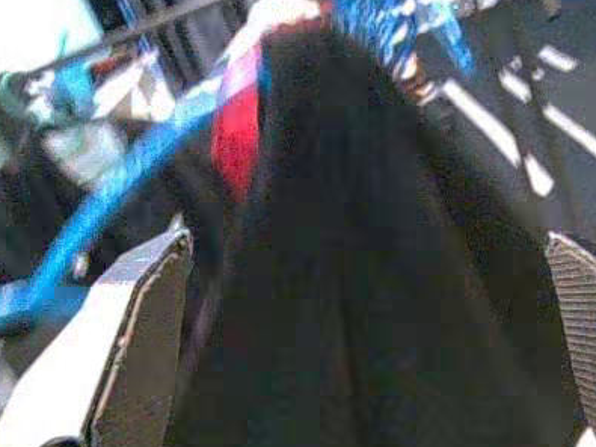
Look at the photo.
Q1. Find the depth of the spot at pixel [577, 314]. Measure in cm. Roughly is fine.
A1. approx. 10 centimetres

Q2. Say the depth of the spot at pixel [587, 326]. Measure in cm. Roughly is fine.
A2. approx. 10 centimetres

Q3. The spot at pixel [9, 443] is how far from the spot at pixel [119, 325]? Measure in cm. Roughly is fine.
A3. approx. 2 centimetres

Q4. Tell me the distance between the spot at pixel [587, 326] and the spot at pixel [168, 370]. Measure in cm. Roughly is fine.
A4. approx. 7 centimetres

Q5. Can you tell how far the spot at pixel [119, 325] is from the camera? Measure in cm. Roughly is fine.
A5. approx. 8 centimetres

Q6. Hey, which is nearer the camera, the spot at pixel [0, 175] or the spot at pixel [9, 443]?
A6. the spot at pixel [9, 443]

